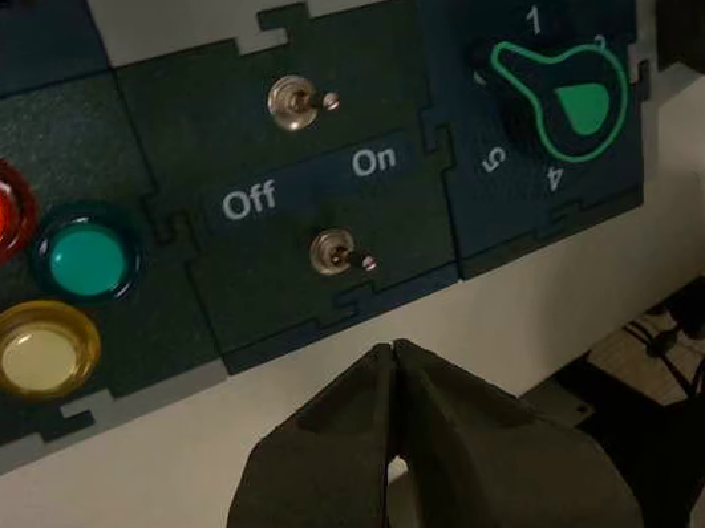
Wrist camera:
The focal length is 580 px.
Please report the distance between the lens and the spot at (3,122).
[a] 7.4 cm [b] 15.8 cm
-> [b] 15.8 cm
Check which of the spot at (278,195) and the spot at (433,291) is farther from the camera.
[a] the spot at (278,195) [b] the spot at (433,291)
-> [b] the spot at (433,291)
Camera-to-bottom switch at (332,254) range?
[a] 6.2 cm [b] 37.6 cm [c] 20.6 cm [d] 11.3 cm
-> [c] 20.6 cm
From this vantage point, how far off is the spot at (316,208)?
[a] 58.7 cm [b] 34.4 cm [c] 20.2 cm
-> [c] 20.2 cm
Which has more distance from the camera: the spot at (156,418) or the spot at (591,320)?
[a] the spot at (156,418) [b] the spot at (591,320)
-> [b] the spot at (591,320)
Given 25 cm, is the spot at (391,40) nearer the camera than that?
[a] No [b] Yes
-> [b] Yes
